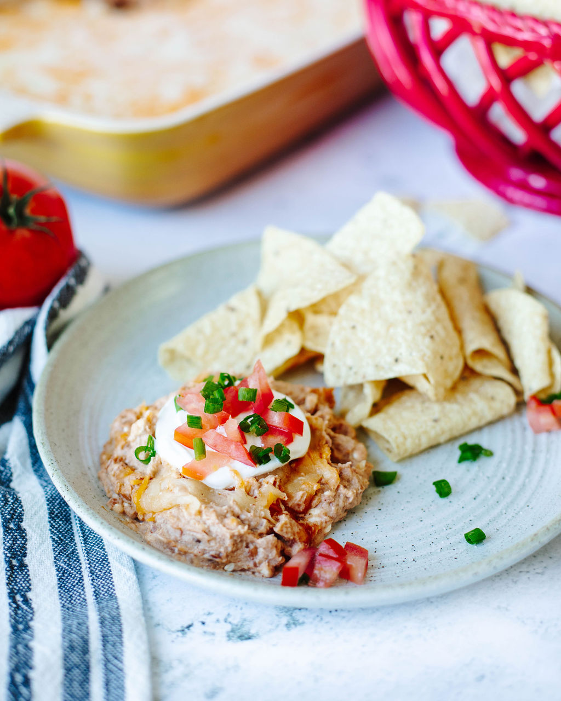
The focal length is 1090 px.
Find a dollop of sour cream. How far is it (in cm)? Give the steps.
Pixel: (222, 472)
Edge pixels: (155, 442), (307, 448)
Apparent size = sqrt((307 - 155)^2 + (448 - 442)^2) = 152 px
Actual size: about 5.7 cm
Distance from the camera = focal length * actual size / apparent size = 1090 * 5.7 / 152 = 40.9 cm
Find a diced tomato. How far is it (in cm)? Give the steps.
Pixel: (228, 447)
Edge pixels: (202, 434), (255, 463)
Apparent size = sqrt((255 - 202)^2 + (463 - 434)^2) = 60 px
Actual size: about 2.2 cm
Distance from the camera = focal length * actual size / apparent size = 1090 * 2.2 / 60 = 40.0 cm
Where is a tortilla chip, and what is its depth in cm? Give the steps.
Pixel: (438, 418)
Edge pixels: (371, 436), (513, 391)
Apparent size = sqrt((513 - 371)^2 + (436 - 391)^2) = 149 px
Actual size: about 6.1 cm
Distance from the camera = focal length * actual size / apparent size = 1090 * 6.1 / 149 = 44.6 cm
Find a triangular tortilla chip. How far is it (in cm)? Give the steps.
Pixel: (395, 331)
Edge pixels: (325, 357), (447, 311)
Apparent size = sqrt((447 - 325)^2 + (357 - 311)^2) = 130 px
Actual size: about 5.5 cm
Distance from the camera = focal length * actual size / apparent size = 1090 * 5.5 / 130 = 46.1 cm
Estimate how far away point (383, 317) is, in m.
0.465
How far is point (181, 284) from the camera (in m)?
0.532
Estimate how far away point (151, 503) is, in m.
0.399
